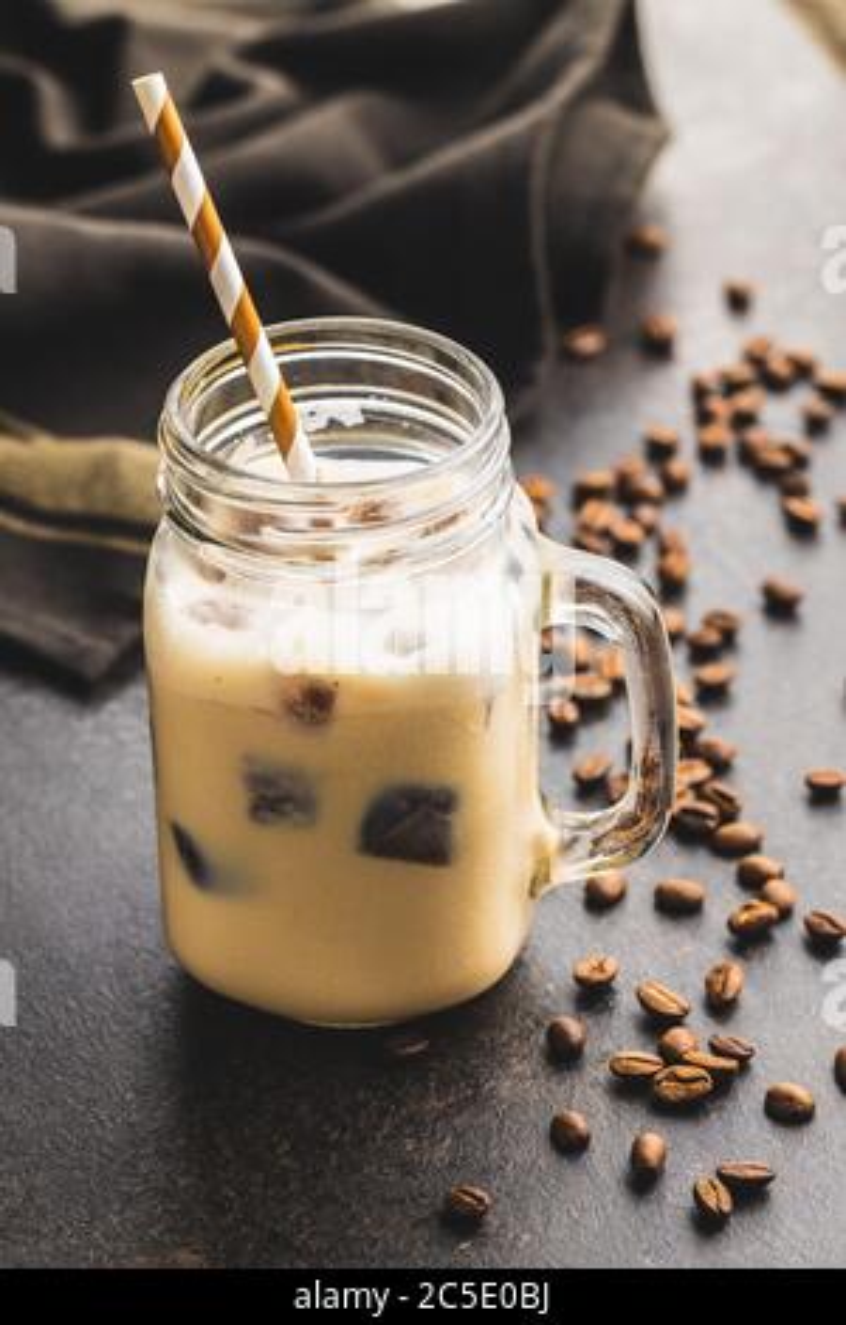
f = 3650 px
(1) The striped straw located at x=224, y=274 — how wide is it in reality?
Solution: 0.2 in.
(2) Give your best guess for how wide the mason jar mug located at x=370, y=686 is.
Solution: 4.0 in.
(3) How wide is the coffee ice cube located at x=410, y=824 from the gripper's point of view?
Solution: 0.7 in.
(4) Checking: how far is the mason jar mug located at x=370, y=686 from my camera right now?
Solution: 27.6 in.
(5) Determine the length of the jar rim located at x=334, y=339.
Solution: 2.7 in.
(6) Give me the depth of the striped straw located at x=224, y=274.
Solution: 27.7 in.
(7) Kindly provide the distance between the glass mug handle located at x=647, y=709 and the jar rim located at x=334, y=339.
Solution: 3.9 in.
